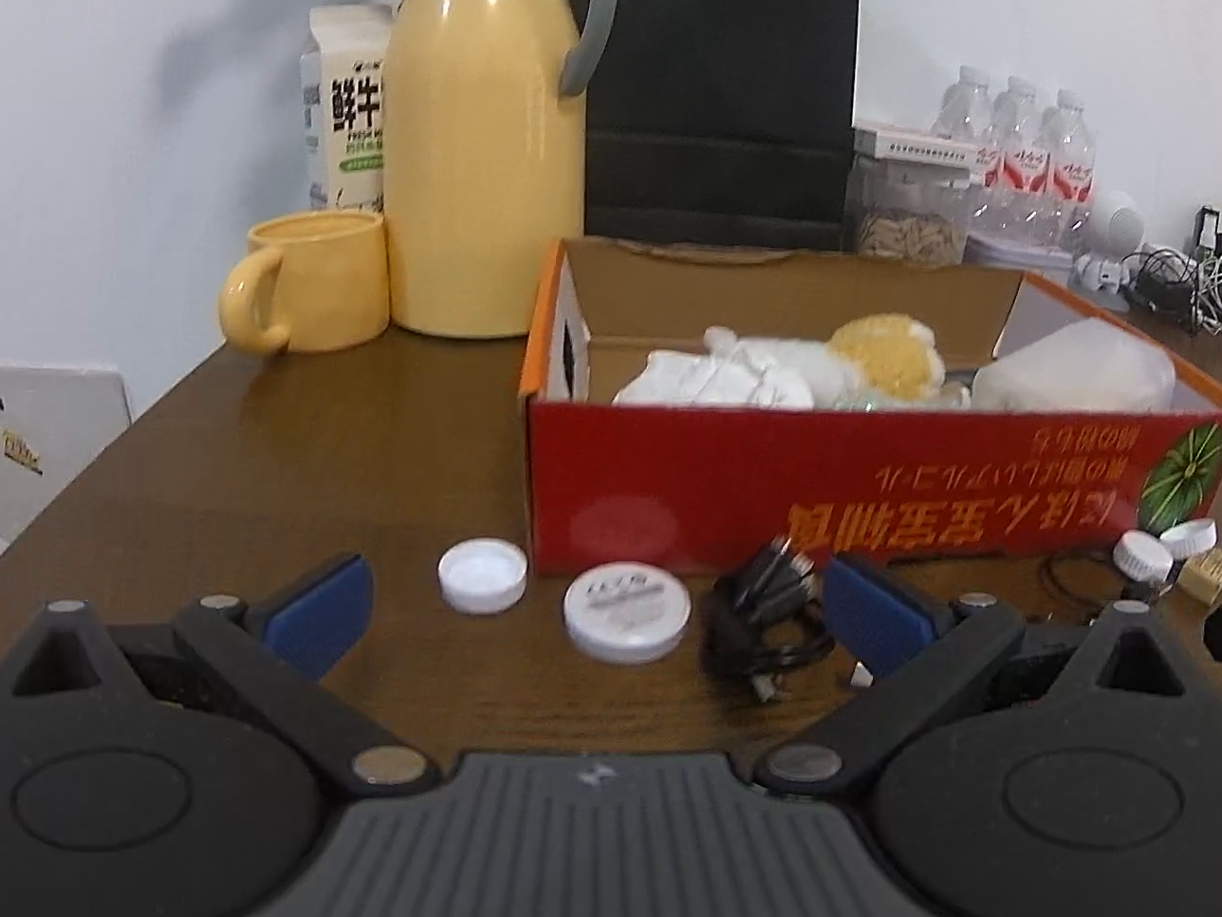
The white bottle cap near column 627, row 612 is roughly 4.0 centimeters across.
Out of the yellow mug and the white bottle cap near column 627, row 612, the one further from the camera is the yellow mug.
The red cardboard box appears at a camera distance of 22.7 centimeters.
